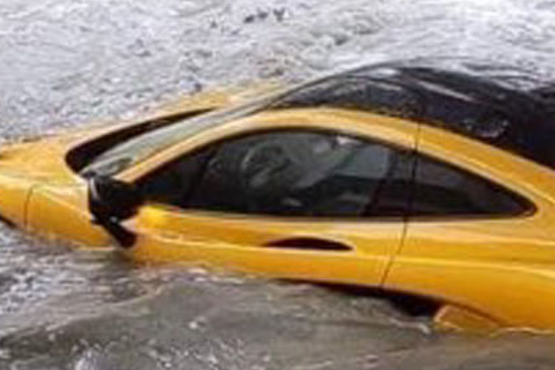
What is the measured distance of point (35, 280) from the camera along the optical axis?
261 inches

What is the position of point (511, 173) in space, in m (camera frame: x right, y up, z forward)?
(0.79, 0.04, 5.60)

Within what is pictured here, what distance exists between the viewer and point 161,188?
642cm

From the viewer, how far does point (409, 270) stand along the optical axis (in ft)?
18.4

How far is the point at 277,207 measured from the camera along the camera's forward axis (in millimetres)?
6110

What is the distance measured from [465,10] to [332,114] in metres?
9.37

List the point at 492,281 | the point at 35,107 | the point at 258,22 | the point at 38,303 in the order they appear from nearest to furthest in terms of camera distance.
the point at 492,281
the point at 38,303
the point at 35,107
the point at 258,22

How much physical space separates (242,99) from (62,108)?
15.4 feet

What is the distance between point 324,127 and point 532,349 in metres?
1.20

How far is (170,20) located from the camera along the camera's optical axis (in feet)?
50.0

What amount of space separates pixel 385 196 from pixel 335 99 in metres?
0.53

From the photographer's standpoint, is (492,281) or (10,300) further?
(10,300)

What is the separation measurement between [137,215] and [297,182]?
675 mm

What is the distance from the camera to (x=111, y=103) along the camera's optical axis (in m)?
12.0

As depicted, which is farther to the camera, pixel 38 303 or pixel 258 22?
pixel 258 22

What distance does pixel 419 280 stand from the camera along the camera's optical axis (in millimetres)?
5569

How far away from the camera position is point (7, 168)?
721 cm

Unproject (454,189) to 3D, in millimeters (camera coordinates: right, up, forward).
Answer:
(603, -17, 5685)

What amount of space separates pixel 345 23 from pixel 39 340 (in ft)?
29.3

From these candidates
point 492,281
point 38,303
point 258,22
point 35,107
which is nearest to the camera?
point 492,281

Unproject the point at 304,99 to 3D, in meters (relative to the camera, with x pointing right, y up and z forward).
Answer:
(0.10, 0.32, 6.29)

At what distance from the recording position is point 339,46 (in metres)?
13.8

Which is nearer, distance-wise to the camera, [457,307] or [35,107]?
[457,307]
